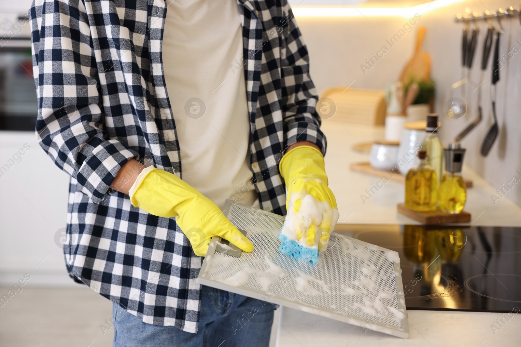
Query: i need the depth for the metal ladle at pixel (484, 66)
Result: 1889 mm
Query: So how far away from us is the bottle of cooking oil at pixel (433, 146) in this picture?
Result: 1726 mm
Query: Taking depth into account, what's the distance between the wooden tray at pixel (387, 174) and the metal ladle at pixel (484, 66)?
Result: 424 mm
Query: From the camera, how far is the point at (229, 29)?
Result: 1270 mm
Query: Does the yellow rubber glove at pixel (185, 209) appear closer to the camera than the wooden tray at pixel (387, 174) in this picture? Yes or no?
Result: Yes
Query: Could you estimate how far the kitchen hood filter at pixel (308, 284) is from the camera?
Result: 1094 mm
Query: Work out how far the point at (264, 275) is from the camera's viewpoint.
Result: 1087 mm
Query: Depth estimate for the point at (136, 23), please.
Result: 1185 mm
